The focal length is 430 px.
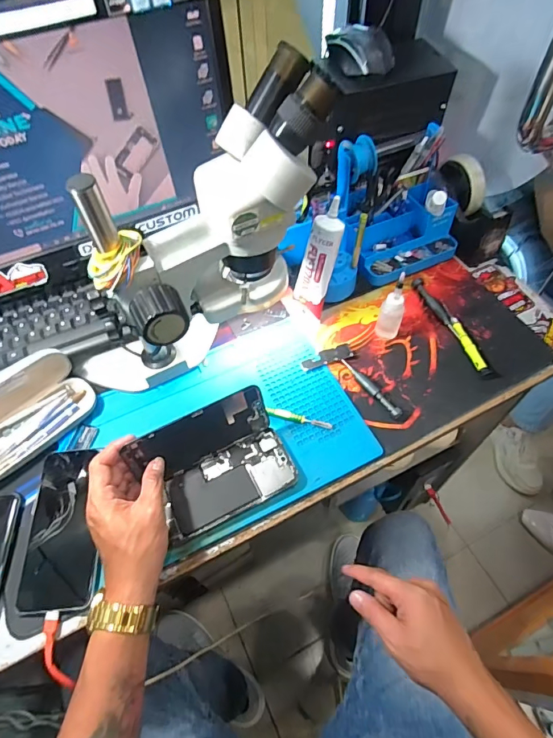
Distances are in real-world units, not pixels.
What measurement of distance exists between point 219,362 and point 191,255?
6.96 inches

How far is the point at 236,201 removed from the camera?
41.6 centimetres

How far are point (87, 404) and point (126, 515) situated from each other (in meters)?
0.192

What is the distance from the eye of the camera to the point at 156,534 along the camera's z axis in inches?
16.00

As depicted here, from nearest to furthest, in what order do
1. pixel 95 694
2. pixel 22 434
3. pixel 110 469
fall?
pixel 95 694
pixel 110 469
pixel 22 434

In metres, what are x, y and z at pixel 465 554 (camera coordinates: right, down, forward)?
(0.471, 0.461, 1.080)

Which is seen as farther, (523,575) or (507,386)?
(523,575)

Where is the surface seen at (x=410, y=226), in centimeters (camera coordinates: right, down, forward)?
(20.2, -21.4, 65.4)

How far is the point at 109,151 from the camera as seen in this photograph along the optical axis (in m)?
0.468

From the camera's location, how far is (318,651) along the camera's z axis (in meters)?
0.996

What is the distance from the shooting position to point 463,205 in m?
0.645

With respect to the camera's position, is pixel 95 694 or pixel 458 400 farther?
pixel 458 400

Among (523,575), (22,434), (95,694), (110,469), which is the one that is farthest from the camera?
(523,575)

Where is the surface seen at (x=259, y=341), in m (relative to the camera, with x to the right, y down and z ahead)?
(-0.023, -0.037, 0.596)

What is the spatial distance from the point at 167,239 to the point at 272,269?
0.122 metres

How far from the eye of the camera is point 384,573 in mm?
438

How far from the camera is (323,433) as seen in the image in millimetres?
520

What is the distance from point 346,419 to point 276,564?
0.743 m

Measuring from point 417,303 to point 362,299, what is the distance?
7.8 centimetres

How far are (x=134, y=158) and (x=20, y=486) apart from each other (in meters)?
0.393

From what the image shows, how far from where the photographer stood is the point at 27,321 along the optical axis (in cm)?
55.5

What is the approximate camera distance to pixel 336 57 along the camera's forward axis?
562 mm

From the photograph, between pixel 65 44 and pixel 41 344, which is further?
pixel 41 344
